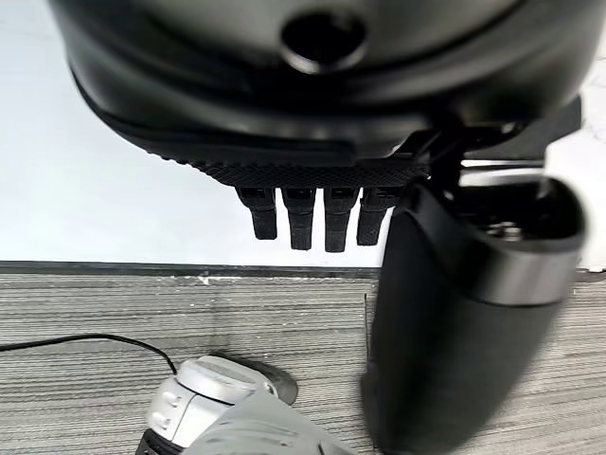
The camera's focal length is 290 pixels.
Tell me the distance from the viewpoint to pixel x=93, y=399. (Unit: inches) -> 19.2 in or so.
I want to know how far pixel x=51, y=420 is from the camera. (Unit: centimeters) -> Looks like 46.8 cm.
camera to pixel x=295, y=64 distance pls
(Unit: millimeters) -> I'd say 45 mm.
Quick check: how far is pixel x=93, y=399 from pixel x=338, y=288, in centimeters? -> Just about 47.8 cm.
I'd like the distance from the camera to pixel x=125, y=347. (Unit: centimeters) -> It's 50.5 cm away.
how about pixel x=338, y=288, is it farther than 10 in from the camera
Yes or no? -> Yes.
